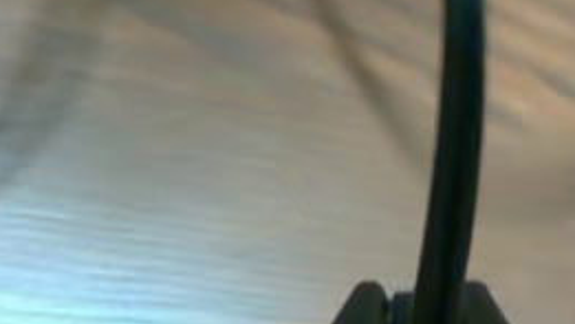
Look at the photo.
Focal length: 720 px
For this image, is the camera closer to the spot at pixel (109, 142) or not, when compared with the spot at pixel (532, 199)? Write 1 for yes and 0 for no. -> 1
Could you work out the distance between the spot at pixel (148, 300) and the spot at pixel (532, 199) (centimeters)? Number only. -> 13.4
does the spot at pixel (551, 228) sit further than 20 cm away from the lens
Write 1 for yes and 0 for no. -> 1
